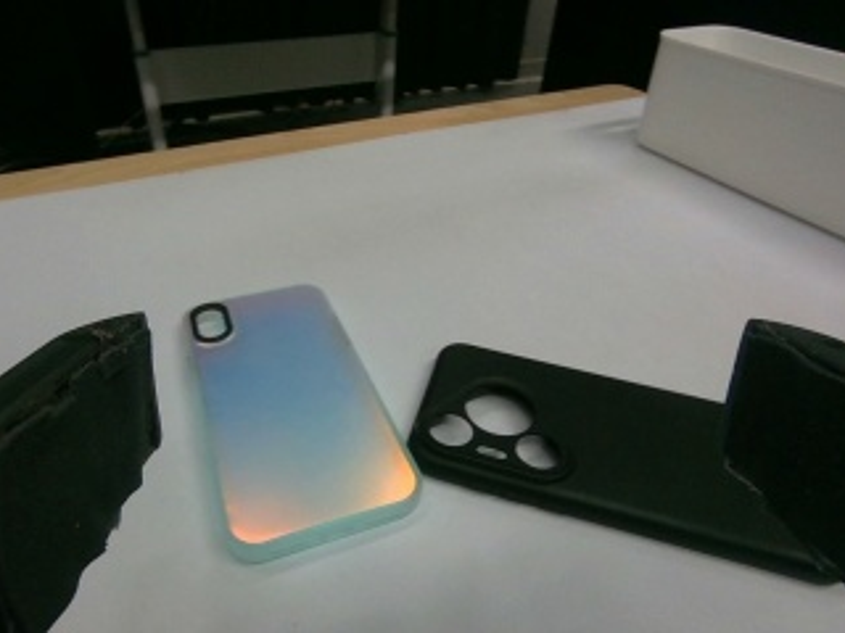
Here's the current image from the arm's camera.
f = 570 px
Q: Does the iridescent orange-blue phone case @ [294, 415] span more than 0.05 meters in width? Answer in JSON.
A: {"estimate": true}
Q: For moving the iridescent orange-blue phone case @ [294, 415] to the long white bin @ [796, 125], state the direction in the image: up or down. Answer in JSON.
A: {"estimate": "up"}
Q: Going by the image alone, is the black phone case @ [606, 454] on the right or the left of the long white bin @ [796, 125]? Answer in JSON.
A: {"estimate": "left"}
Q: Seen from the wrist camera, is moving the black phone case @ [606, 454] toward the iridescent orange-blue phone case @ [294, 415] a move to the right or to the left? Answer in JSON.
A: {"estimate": "left"}
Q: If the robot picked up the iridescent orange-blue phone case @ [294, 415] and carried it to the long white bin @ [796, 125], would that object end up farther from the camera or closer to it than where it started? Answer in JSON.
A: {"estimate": "farther"}
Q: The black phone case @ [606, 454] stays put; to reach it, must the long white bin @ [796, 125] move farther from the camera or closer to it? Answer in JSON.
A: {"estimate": "closer"}
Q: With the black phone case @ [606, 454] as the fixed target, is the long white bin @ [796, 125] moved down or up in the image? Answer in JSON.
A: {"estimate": "down"}
